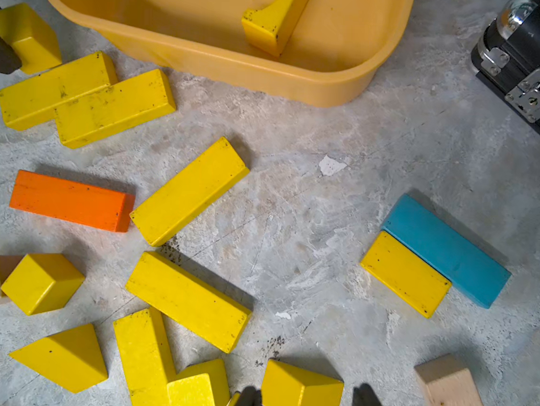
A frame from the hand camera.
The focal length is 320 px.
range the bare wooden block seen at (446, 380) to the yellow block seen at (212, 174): 0.21 metres
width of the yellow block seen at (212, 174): 0.03 metres
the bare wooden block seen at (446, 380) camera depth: 0.21 metres
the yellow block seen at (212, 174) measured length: 0.09 metres
